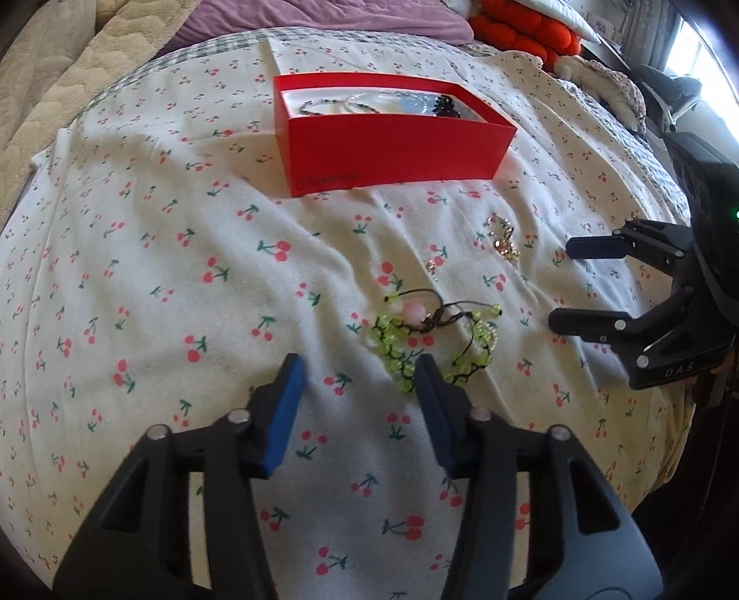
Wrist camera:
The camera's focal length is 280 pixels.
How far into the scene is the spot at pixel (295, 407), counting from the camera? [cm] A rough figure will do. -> 10 centimeters.
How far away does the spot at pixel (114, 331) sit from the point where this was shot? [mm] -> 111 millimeters.
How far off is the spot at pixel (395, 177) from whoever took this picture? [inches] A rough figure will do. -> 7 inches.
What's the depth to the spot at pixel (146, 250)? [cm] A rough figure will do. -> 14 centimeters.
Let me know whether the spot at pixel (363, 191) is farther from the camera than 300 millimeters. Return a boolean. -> False
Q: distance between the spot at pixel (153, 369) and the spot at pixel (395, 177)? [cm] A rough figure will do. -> 19 centimeters.
